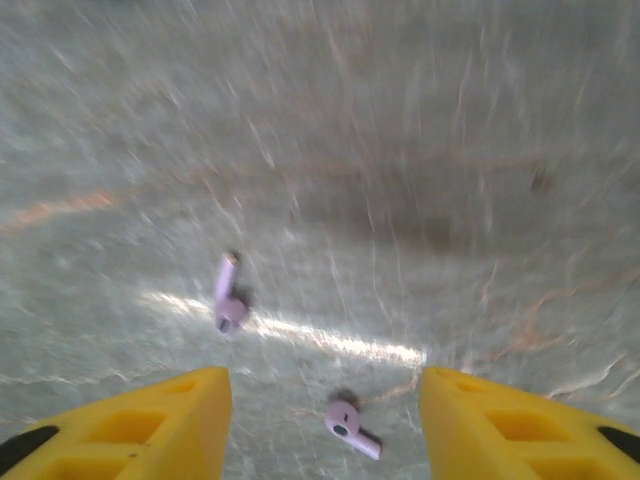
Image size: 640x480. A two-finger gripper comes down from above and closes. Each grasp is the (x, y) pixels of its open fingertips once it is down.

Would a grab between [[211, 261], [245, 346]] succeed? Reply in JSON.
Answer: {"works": true}

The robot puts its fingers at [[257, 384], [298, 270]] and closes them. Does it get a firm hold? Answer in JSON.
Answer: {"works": false, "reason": "misses"}

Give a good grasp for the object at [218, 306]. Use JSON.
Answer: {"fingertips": [[228, 238], [237, 364]]}

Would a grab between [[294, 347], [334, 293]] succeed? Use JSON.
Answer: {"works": false, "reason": "misses"}

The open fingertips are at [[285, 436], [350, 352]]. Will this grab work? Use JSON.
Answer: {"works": false, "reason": "slips"}

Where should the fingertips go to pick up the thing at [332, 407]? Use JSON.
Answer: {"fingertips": [[323, 436], [365, 390]]}

